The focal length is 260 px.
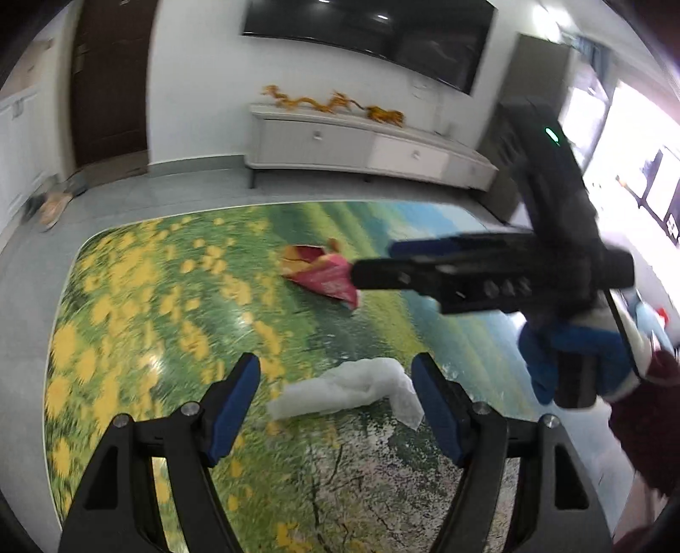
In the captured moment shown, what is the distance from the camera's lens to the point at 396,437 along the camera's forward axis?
14.3 cm

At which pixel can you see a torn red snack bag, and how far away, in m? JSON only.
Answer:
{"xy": [323, 277], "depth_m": 0.197}

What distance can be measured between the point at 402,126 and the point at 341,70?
511mm

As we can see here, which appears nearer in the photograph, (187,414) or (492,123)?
(187,414)

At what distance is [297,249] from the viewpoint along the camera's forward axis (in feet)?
0.670

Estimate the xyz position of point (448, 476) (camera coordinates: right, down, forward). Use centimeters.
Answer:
(7.3, 12.4, 12.6)

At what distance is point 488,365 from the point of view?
0.195m

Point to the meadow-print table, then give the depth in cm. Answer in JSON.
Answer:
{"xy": [128, 298], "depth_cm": 16.3}

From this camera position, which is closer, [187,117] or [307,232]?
[307,232]

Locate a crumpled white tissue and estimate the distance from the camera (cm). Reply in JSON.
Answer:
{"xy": [353, 387], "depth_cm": 14.0}

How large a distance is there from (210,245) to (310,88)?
141.3 centimetres

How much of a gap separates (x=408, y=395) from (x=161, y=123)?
5.321 feet

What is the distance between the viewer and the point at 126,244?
0.199 metres

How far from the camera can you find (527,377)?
7.55 inches

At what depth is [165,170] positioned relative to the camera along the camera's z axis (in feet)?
3.901

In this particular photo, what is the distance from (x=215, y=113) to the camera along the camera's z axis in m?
1.076

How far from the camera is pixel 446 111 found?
58.08 inches

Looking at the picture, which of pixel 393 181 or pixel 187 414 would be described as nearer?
pixel 187 414

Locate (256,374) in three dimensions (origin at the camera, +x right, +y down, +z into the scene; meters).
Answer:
(-0.035, 0.038, 0.105)

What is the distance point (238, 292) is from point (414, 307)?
0.149m
